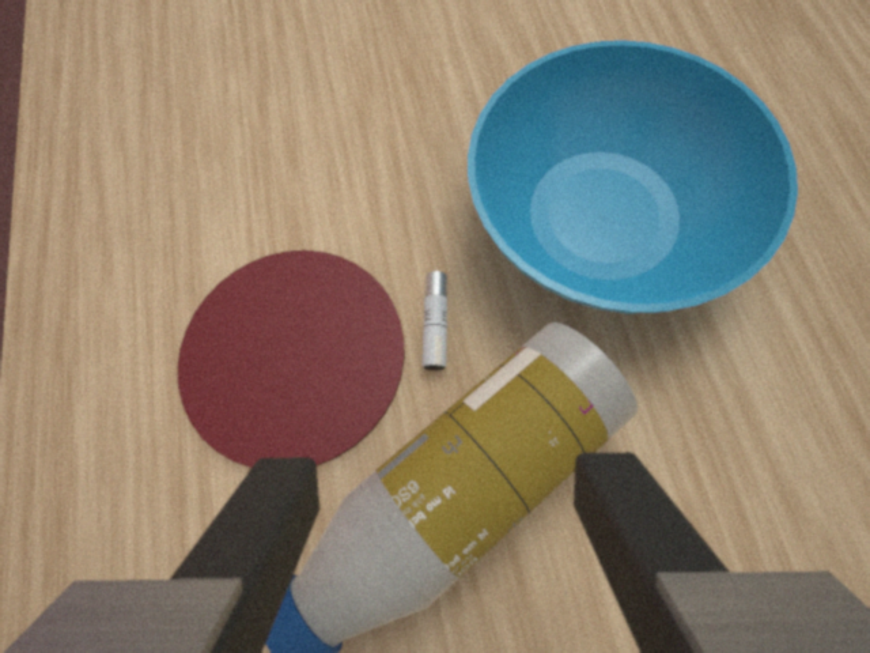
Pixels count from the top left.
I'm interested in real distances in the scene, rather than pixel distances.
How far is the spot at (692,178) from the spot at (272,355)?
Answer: 8 in
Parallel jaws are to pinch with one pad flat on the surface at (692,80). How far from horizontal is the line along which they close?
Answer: 19°
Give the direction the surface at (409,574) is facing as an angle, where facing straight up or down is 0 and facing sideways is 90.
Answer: 29°
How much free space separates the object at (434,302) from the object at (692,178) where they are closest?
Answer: 1 in
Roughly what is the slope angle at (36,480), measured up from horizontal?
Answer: 0°
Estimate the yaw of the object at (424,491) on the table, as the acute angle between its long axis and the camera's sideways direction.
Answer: 40°
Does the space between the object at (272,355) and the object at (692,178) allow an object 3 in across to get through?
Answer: no
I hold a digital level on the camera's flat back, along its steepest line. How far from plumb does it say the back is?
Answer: 70°
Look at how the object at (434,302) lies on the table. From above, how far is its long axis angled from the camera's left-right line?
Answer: 88°
